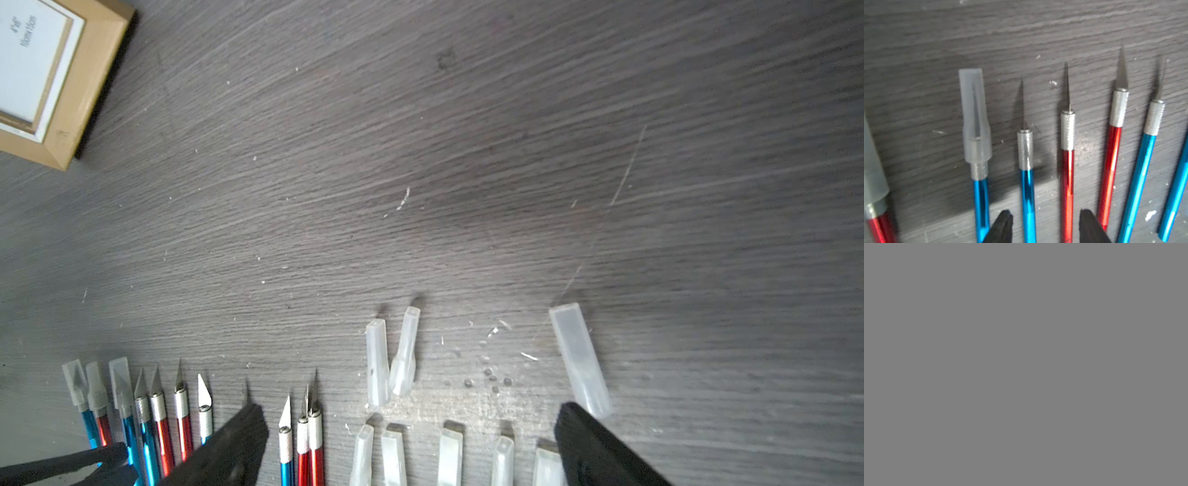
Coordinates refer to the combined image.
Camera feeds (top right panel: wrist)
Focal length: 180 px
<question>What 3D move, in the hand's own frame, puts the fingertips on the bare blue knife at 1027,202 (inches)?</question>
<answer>0.3 inches to the left; 0.1 inches up; 0.4 inches forward.</answer>
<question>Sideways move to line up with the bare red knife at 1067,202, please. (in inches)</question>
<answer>0.6 inches to the right.</answer>
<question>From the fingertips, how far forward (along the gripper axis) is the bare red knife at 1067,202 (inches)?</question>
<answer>0.6 inches.</answer>
